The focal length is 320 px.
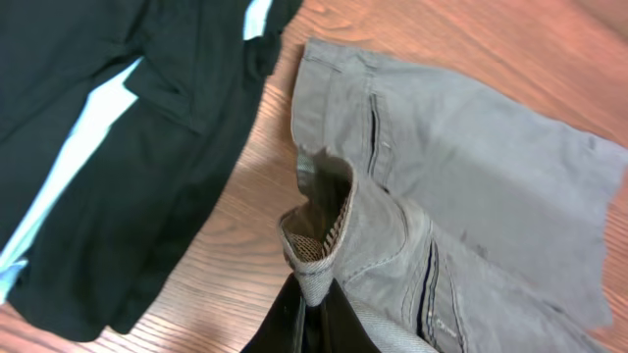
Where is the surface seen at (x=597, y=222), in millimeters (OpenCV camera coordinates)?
(431, 68, 482)

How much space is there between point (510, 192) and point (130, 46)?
1.623 ft

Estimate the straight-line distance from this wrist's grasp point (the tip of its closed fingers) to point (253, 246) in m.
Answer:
0.28

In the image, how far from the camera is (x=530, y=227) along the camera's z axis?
453 mm

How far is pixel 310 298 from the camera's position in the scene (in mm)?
78

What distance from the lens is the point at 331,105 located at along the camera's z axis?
37.7cm

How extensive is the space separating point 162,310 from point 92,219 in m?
0.12

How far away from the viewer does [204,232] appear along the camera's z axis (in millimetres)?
349

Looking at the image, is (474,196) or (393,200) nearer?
(393,200)

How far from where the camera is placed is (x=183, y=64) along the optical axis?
1.059ft

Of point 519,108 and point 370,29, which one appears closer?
point 370,29

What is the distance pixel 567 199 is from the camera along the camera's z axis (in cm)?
46.9

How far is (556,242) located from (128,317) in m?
0.56

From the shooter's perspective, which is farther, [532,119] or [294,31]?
[532,119]

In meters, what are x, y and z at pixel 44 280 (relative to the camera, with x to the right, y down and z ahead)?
(-0.250, 0.096, 0.291)

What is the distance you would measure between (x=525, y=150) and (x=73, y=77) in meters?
0.55

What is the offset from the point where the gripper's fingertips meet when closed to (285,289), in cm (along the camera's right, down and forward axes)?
(-0.7, -0.5, -1.4)

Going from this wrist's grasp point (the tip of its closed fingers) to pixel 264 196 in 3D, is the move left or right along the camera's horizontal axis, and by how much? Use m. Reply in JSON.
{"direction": "left", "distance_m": 0.057}

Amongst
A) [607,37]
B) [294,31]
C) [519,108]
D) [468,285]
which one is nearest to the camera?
[294,31]

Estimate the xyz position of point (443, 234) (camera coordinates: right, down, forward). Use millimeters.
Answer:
(167, 75, 415)

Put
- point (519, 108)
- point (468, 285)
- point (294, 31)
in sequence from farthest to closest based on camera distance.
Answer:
point (519, 108)
point (468, 285)
point (294, 31)

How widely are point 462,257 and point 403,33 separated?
306 mm

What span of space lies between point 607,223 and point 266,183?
0.53 m

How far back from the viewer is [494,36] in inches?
17.95

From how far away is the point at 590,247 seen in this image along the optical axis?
1.566 feet

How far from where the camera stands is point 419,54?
1.391 ft

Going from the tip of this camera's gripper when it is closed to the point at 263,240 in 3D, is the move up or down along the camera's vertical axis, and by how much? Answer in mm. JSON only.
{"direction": "down", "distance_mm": 39}
